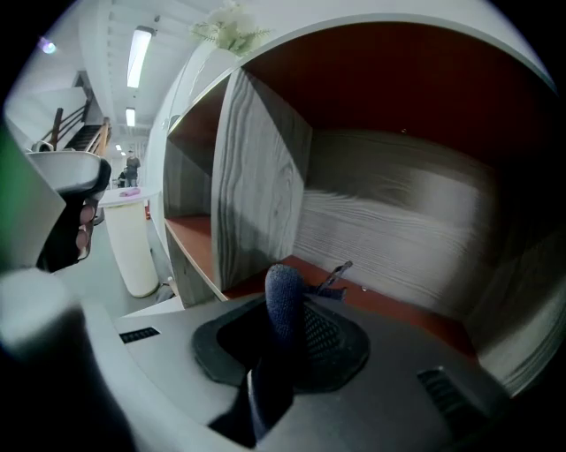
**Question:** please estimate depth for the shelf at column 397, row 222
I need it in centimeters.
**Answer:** Roughly 13.3 cm.

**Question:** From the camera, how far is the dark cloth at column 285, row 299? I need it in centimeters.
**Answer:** Roughly 8.1 cm.

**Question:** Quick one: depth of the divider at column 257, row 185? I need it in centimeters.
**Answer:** Roughly 12.2 cm.

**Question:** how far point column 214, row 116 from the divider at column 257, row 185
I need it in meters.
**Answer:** Roughly 0.145 m.

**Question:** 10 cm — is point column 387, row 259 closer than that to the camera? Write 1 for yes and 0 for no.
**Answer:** 0

